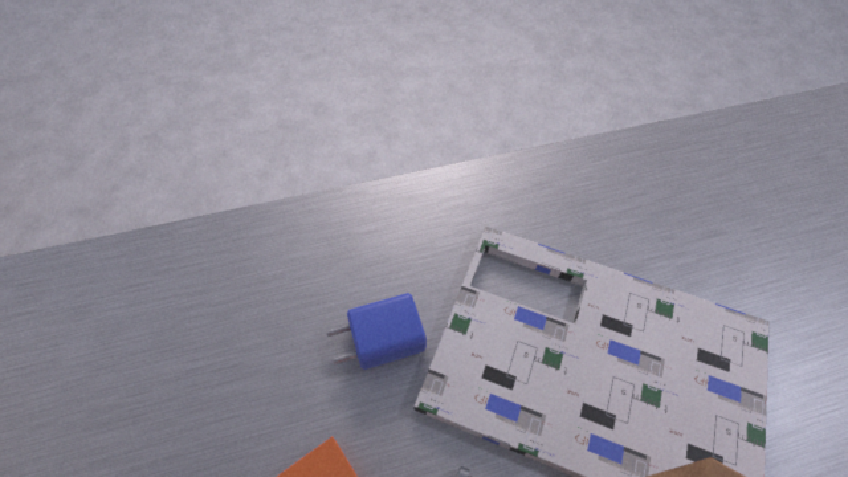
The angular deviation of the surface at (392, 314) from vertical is 90 degrees.
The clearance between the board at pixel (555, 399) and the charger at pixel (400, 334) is 0.7 centimetres.
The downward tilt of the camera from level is 58 degrees.
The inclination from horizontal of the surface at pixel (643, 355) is 0 degrees.
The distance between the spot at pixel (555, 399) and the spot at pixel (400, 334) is 10.2 centimetres.
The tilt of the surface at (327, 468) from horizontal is 0 degrees.
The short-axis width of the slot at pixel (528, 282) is 3.5 centimetres.
